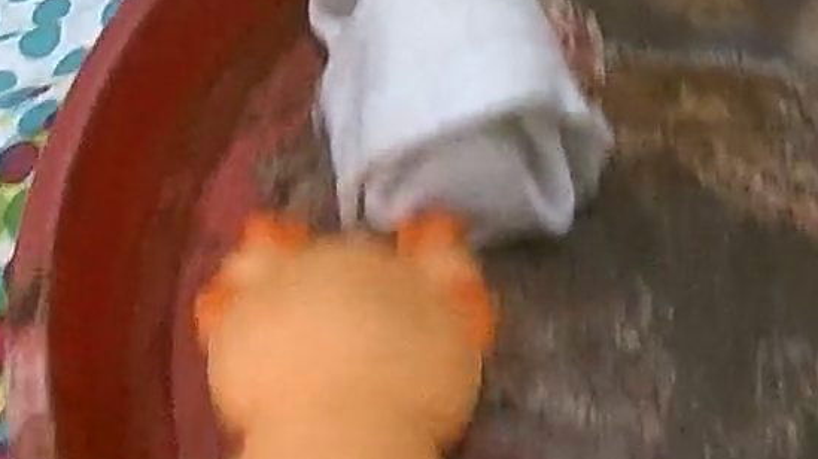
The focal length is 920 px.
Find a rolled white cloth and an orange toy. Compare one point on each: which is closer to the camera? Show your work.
Rolled white cloth: at (453, 103), depth ≈ 17.4 cm
Orange toy: at (341, 429), depth ≈ 15.3 cm
Compare the depths: 15.3 < 17.4
Answer: orange toy
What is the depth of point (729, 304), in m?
0.205
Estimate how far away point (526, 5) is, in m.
0.192
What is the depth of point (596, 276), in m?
0.209
